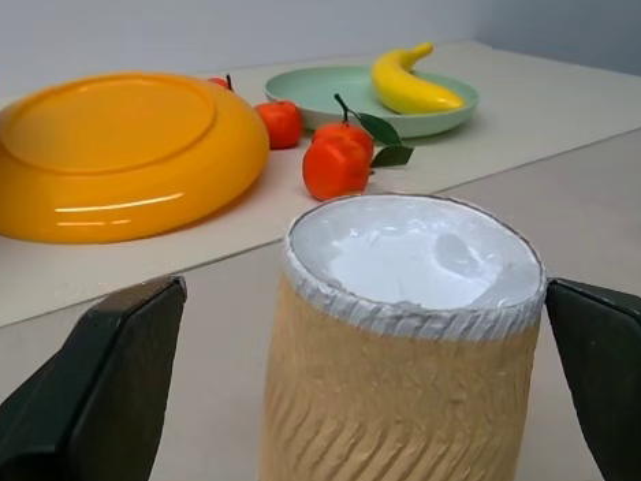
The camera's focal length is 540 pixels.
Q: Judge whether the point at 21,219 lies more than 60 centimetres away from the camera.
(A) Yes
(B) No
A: B
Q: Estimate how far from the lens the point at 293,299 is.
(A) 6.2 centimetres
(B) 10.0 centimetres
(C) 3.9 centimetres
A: B
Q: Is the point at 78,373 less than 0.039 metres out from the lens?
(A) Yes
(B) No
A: B
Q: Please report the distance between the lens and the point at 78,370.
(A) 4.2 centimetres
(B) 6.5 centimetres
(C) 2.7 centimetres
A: B
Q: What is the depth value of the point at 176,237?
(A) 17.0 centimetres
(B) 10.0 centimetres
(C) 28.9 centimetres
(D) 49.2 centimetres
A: C
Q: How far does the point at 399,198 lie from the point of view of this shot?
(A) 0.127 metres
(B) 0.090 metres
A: A
